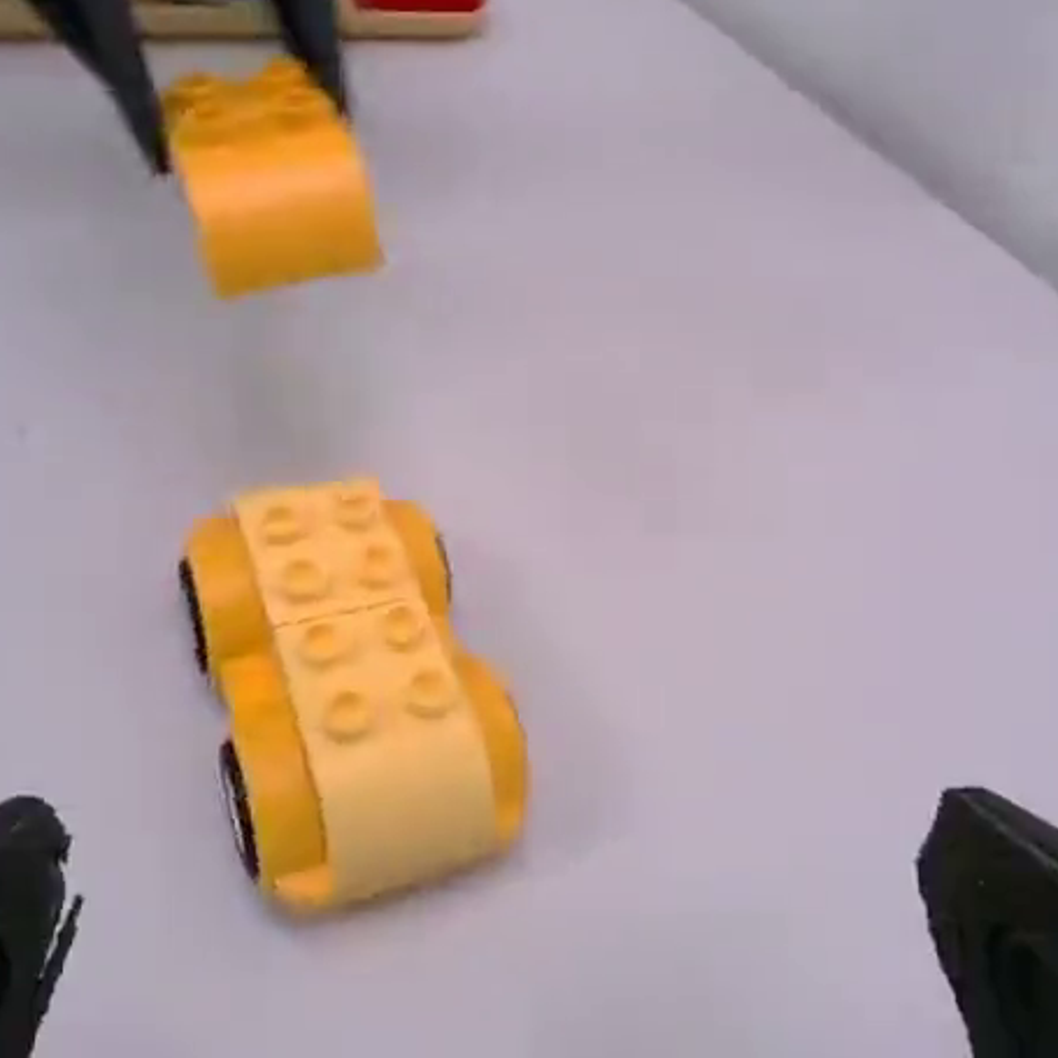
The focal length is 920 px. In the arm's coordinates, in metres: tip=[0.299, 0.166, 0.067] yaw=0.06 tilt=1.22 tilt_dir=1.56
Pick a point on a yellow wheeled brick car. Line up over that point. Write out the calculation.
Yellow wheeled brick car: pixel (368, 724)
Where the gripper would land: below the image
Offset right in the image ~ -0.013 m
Offset up in the image ~ 0.051 m
Image right, in the arm's axes = (cos(yaw), sin(yaw)) = (cos(0.06), sin(0.06)) = (0.998, 0.060)
Image up, in the arm's axes = (-sin(yaw), cos(yaw)) = (-0.060, 0.998)
Move = offset right * image right + offset up * image up = -0.013 * (0.998, 0.060) + 0.051 * (-0.060, 0.998) = (-0.016, 0.050) m
Goal = tip + move = (0.299, 0.166) + (-0.016, 0.050) = (0.283, 0.216) m
Length of the move = sqrt((-0.016)**2 + 0.050**2) = 0.052 m
Already lined up (within 0.02 m)? 0.052 >= 0.02, so no
